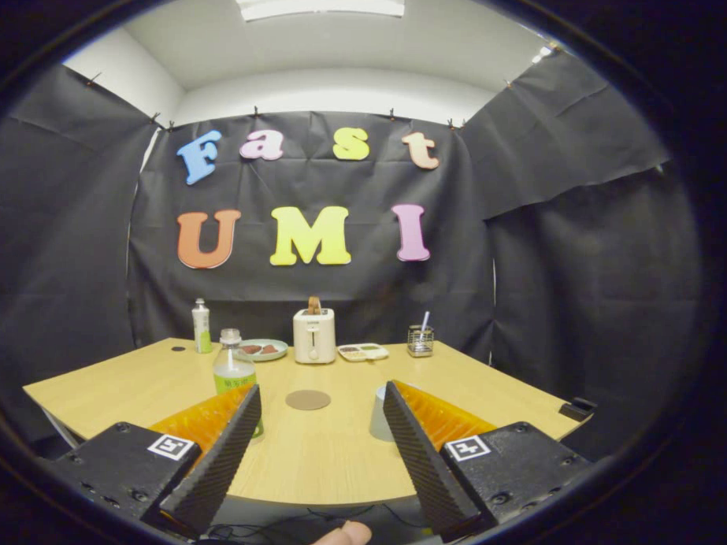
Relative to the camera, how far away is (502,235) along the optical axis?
3.624ft

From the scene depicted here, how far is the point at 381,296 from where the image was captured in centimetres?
110.9

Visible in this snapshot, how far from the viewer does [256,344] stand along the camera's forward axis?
873 millimetres

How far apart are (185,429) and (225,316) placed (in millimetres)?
1053

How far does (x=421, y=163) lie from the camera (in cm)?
121.7

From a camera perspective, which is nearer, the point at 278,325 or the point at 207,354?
the point at 207,354

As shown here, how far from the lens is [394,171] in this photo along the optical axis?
3.875ft

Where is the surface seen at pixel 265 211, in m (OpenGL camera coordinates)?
(-0.443, 0.327, -1.072)

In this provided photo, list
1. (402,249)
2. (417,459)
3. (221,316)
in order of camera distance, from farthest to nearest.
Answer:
(402,249) > (221,316) > (417,459)

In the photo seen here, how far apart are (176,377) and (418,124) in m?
1.76

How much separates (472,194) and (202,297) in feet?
4.79

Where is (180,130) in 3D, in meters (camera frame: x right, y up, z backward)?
(-1.041, 1.016, -0.973)

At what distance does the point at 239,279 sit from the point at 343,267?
0.46 m

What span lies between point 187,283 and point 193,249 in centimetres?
18.8

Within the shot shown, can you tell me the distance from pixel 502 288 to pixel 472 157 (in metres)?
0.83

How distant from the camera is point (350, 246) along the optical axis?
1.12 metres

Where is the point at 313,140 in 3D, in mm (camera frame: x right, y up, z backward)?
(-232, 798, -1143)

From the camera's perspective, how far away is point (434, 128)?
1.25 m

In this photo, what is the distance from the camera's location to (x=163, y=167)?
0.92 meters

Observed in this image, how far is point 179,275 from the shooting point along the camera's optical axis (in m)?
0.94

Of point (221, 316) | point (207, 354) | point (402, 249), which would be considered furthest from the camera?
point (402, 249)

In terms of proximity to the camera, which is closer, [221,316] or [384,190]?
[221,316]
